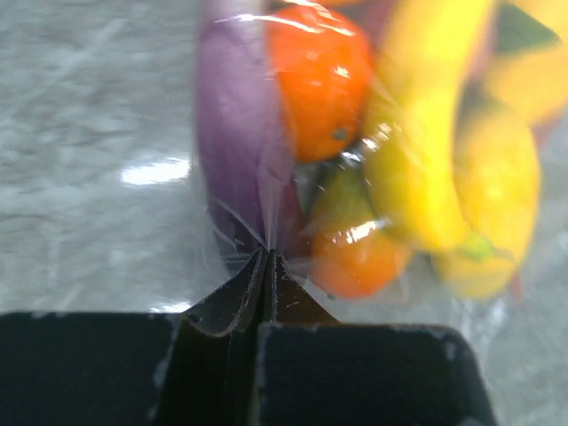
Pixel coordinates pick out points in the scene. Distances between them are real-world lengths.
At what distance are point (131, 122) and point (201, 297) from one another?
0.377 ft

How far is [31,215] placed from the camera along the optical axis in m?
0.197

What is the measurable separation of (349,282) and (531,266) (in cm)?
17.6

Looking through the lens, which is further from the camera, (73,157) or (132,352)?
(73,157)

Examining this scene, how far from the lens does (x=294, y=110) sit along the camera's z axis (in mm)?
166

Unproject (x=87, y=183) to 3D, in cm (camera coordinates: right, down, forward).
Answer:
(-11.4, -1.9, 20.1)

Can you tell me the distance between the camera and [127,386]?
3.0 cm

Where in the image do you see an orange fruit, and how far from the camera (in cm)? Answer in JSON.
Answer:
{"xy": [319, 80], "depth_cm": 16.1}

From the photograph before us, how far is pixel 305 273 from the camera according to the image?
0.632 ft

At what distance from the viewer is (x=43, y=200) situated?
0.198 meters

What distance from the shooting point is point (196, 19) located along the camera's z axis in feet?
0.672

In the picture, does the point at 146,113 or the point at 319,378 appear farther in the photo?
the point at 146,113

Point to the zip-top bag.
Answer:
(255,191)

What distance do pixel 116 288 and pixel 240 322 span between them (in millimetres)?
165

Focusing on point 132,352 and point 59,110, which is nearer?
point 132,352

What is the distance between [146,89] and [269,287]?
15.9 cm

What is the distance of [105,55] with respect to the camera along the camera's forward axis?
7.76 inches

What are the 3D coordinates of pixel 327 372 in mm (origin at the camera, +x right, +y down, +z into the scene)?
(4, 14, 30)

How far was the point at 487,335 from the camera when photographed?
266mm
